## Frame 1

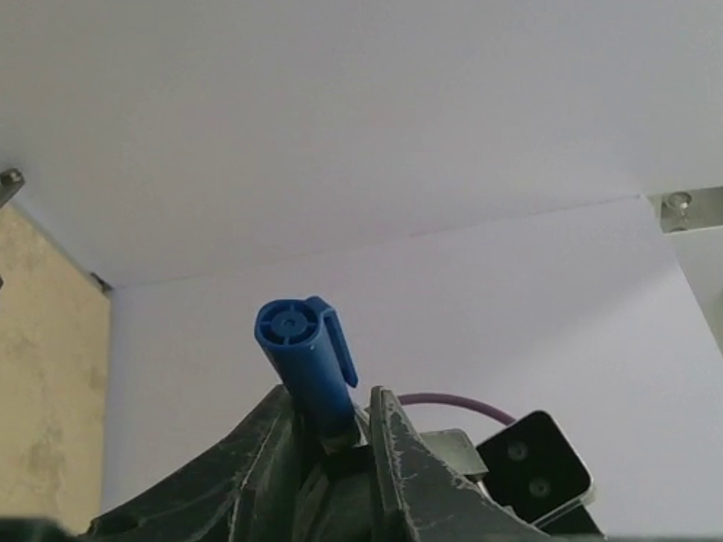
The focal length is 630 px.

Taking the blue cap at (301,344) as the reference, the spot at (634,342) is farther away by 80.6 cm.
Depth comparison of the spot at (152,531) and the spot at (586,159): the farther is the spot at (586,159).
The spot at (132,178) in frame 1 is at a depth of 83.6 cm.
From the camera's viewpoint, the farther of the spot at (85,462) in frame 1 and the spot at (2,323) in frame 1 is the spot at (85,462) in frame 1.
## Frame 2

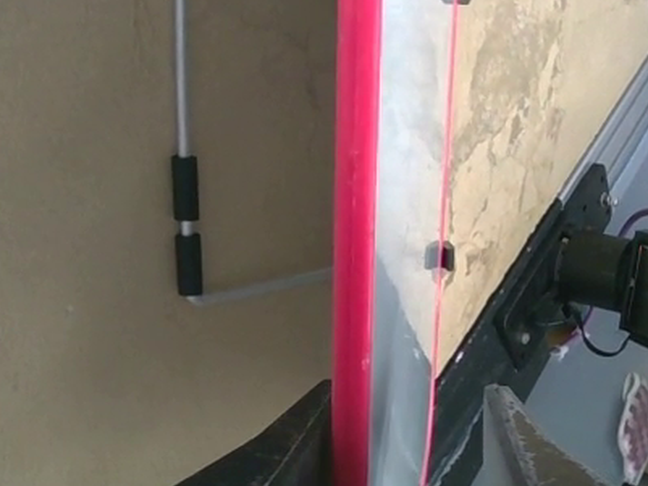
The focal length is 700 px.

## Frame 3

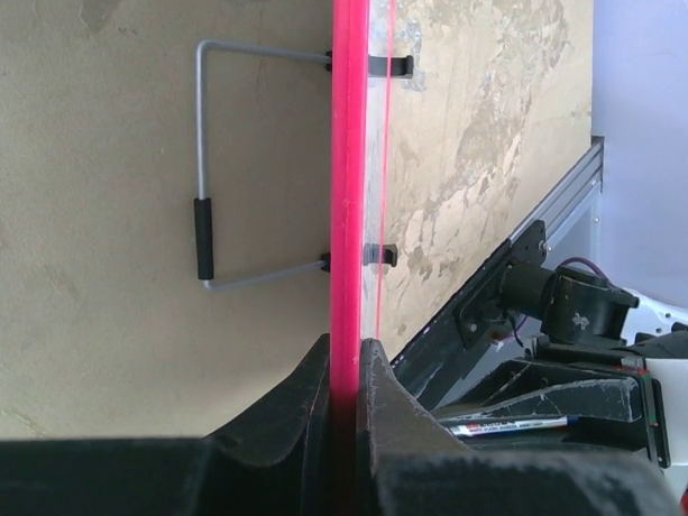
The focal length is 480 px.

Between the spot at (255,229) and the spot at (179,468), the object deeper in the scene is the spot at (255,229).
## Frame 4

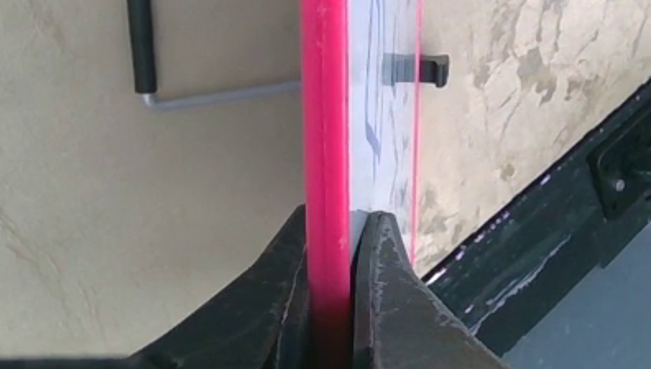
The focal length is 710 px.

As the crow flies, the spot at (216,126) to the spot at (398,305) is 27.1 cm.
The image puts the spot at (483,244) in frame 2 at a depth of 49.9 cm.
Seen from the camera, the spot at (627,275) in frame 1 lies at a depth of 97.3 cm.
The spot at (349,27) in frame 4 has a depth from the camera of 8.9 cm.
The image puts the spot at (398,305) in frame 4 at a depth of 9.5 cm.
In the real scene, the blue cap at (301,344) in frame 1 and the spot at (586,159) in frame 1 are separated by 91.2 cm, point to point.
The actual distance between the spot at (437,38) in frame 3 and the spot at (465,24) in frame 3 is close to 4.2 cm.
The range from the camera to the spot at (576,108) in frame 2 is 57.0 cm.
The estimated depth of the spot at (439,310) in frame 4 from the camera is 9.4 cm.
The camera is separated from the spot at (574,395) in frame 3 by 26.1 cm.
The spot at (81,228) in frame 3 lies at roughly 26.6 cm from the camera.
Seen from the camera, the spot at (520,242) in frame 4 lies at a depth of 51.8 cm.
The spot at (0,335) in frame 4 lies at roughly 33.3 cm from the camera.
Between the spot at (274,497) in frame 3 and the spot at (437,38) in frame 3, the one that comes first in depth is the spot at (274,497) in frame 3.
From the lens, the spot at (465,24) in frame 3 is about 43.5 cm away.
